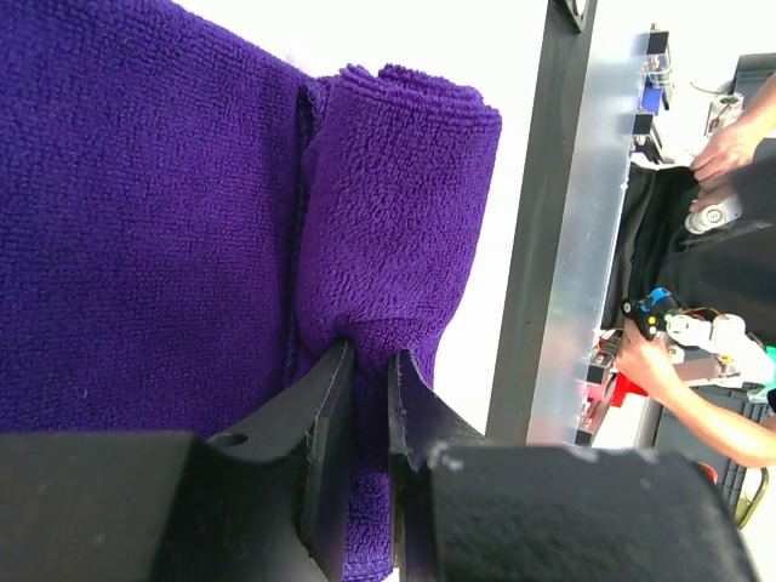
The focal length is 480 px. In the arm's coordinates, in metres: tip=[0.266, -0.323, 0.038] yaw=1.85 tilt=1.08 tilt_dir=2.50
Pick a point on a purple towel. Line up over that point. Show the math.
Purple towel: pixel (192, 187)
Going straight down, the gripper lands at: (306, 331)
Offset right in the image ≈ -0.039 m
Offset up in the image ≈ 0.052 m
Image right, in the arm's axes = (cos(yaw), sin(yaw)) = (cos(1.85), sin(1.85)) = (-0.276, 0.961)
Image up, in the arm's axes = (-sin(yaw), cos(yaw)) = (-0.961, -0.276)
Move = offset right * image right + offset up * image up = -0.039 * (-0.276, 0.961) + 0.052 * (-0.961, -0.276) = (-0.039, -0.052) m
New position = tip + move = (0.266, -0.323) + (-0.039, -0.052) = (0.227, -0.375) m
Length of the move = sqrt((-0.039)^2 + (-0.052)^2) = 0.065 m
Lined up already (within 0.02 m)? 0.065 >= 0.02, so no
